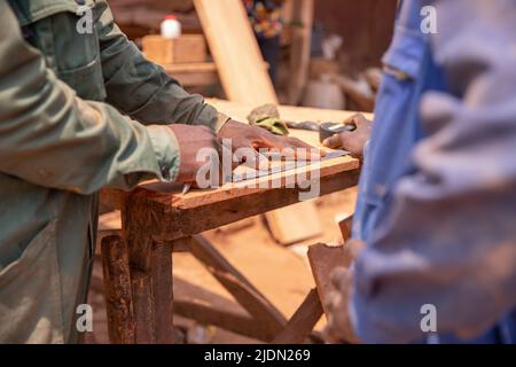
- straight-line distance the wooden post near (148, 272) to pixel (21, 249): 0.9 feet
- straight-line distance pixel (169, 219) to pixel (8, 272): 1.0 feet
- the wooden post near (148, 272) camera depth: 6.0 feet
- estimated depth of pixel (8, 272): 5.2 feet
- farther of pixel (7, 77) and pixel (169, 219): Pixel (169, 219)
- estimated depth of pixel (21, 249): 5.3 feet
